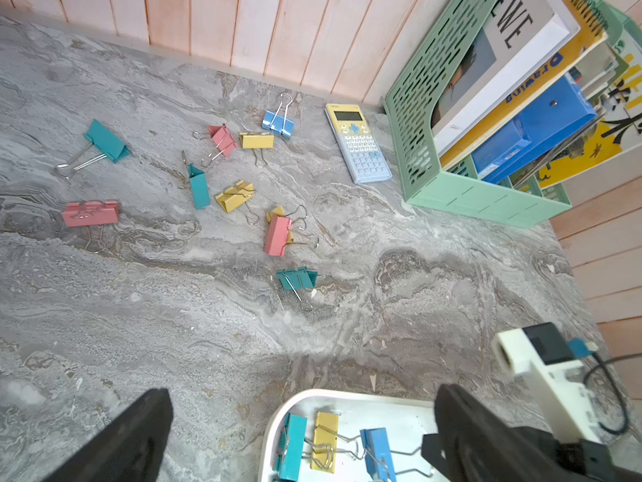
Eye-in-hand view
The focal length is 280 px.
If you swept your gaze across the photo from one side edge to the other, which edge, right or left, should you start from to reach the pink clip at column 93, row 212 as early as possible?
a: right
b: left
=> b
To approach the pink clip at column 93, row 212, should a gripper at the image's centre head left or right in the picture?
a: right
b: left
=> b
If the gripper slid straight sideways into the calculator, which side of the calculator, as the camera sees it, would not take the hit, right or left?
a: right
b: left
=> a
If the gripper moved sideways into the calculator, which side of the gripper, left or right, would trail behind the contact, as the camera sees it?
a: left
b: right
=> a
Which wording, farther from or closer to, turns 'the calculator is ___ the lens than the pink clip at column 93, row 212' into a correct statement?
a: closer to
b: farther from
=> b
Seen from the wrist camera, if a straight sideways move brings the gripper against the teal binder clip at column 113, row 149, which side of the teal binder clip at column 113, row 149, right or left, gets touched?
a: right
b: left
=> a
